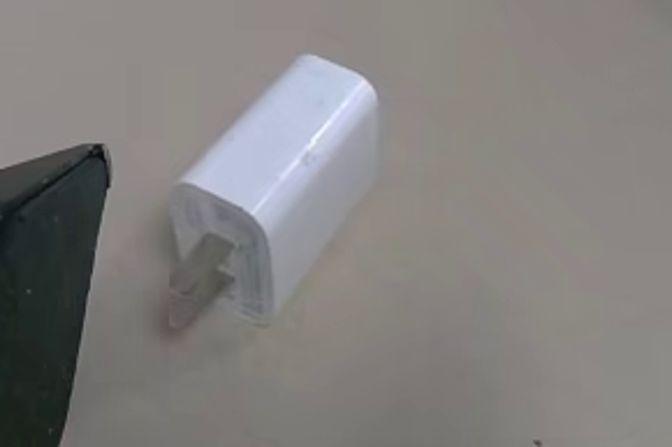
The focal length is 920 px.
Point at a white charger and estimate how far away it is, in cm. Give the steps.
Position in the image: (274, 191)
Edge pixels: (170, 325), (355, 73)
Size in the image = sqrt((355 - 170)^2 + (325 - 73)^2) = 313 px
Real size ≈ 6.6 cm
Depth = focal length * real size / size in the image = 920 * 6.6 / 313 = 19.4 cm
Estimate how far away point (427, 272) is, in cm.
19.9
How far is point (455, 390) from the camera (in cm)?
17.8
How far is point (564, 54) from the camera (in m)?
0.25
